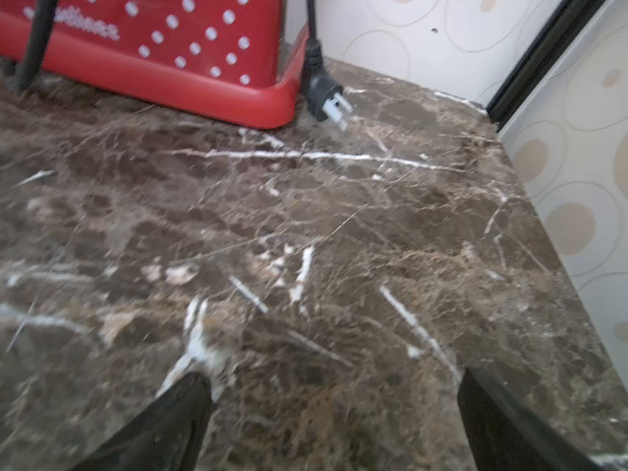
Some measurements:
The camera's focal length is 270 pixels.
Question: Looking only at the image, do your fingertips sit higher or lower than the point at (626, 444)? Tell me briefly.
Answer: In the image, the fingertips appear higher than the point at (626, 444).

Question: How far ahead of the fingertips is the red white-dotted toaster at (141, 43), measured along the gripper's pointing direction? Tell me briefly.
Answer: Roughly 6.1 inches ahead of the tips.

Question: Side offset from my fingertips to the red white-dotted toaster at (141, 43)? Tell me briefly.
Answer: Looks like 5.3 inches to the left.

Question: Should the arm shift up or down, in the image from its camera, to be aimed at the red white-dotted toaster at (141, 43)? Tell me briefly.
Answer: Up, in the camera frame.

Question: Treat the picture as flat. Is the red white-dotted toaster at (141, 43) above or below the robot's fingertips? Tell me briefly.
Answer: In the picture, the red white-dotted toaster at (141, 43) is above the robot's fingertips.

